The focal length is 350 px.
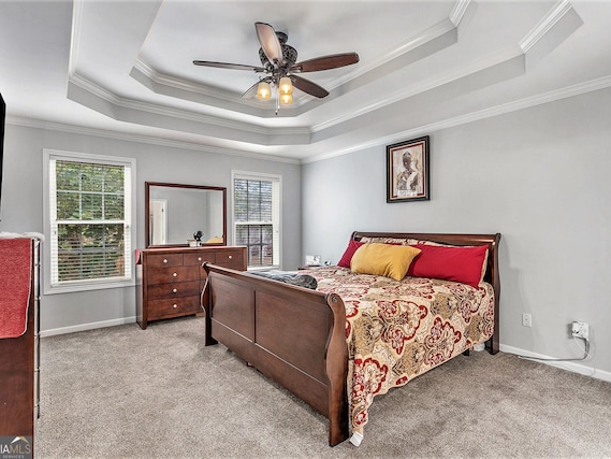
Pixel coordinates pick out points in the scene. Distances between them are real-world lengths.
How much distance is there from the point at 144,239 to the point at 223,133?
1656mm

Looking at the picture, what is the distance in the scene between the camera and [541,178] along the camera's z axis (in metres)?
2.98

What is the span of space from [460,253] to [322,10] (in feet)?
7.63

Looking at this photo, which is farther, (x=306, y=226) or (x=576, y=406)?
(x=306, y=226)

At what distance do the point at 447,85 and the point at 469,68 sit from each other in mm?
245

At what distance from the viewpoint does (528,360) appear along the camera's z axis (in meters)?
3.00

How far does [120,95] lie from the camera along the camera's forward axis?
3.54m

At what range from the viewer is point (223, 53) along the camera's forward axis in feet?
9.71

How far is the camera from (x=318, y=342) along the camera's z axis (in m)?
1.99

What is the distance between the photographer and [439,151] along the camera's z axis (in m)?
3.76

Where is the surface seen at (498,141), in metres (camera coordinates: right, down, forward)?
(1.85, -0.84, 3.29)

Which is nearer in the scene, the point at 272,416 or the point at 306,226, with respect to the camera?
the point at 272,416

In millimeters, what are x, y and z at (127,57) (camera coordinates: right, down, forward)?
(-1394, -1344, 2708)

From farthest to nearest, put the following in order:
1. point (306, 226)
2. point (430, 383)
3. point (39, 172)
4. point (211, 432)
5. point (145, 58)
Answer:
point (306, 226) > point (39, 172) > point (145, 58) > point (430, 383) > point (211, 432)

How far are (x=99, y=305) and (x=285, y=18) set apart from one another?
3.65 meters

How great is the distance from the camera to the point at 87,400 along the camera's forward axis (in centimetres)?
234

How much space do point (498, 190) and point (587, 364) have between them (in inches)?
62.7

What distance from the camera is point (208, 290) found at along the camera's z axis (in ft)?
11.1

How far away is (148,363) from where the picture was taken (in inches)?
116

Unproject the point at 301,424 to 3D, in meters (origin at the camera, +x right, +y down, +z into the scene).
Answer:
(-0.03, 1.16, 2.06)

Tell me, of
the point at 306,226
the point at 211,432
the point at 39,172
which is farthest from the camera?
the point at 306,226

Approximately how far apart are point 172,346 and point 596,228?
12.4 feet

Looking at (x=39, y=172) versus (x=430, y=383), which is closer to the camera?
(x=430, y=383)
